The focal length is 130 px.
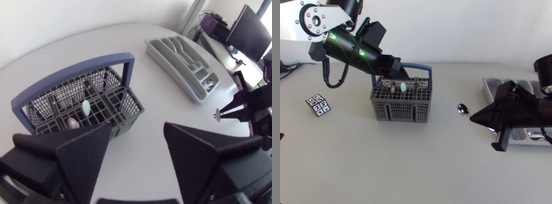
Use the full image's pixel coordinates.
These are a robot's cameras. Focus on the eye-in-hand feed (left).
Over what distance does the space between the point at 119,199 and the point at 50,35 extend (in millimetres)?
659

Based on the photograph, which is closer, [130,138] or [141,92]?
[130,138]

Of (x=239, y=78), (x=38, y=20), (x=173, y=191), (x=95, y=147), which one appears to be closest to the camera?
(x=95, y=147)

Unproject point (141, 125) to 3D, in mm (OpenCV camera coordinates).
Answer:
(17, 69, 374)

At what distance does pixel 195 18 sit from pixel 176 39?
0.325m

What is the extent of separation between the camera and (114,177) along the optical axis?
280mm

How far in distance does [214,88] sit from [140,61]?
36.0 cm

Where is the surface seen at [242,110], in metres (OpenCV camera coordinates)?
(0.221, 0.023, 0.200)

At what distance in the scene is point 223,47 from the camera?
1031 mm

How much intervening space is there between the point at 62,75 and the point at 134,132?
0.861ft

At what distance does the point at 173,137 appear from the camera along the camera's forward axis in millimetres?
85

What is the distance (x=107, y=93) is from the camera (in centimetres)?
25.7

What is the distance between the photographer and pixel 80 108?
0.742ft

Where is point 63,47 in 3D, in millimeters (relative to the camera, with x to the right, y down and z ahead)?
(-309, -223, 448)

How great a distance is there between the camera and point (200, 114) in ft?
1.497

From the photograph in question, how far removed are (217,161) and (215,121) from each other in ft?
1.699

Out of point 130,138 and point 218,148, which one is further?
point 130,138

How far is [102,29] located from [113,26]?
0.270 feet

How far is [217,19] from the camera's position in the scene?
0.889m

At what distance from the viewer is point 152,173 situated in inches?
12.12

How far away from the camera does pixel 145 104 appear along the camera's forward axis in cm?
41.5

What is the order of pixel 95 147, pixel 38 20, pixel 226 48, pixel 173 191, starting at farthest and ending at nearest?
pixel 226 48, pixel 38 20, pixel 173 191, pixel 95 147

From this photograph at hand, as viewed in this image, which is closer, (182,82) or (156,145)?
(156,145)
